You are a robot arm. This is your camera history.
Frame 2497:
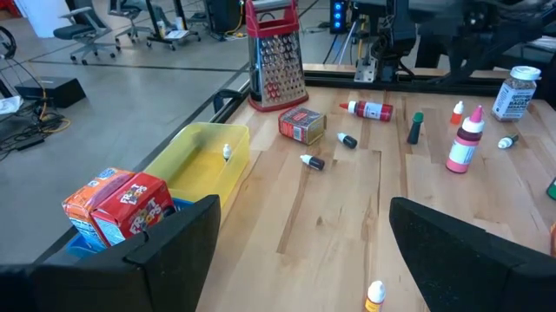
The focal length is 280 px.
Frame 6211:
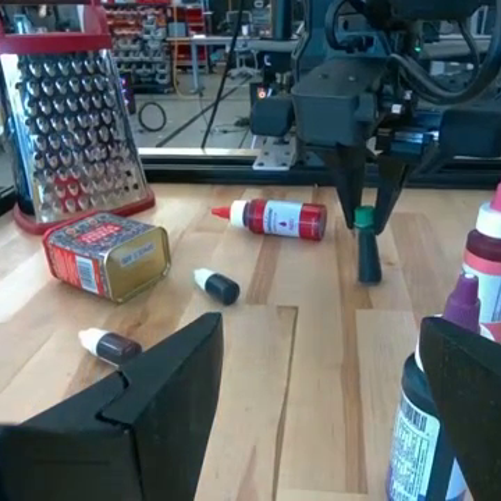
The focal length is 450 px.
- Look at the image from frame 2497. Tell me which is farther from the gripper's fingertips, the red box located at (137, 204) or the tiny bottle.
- The tiny bottle.
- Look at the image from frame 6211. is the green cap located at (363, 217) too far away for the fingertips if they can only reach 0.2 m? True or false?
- True.
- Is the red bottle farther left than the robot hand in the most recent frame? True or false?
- True.
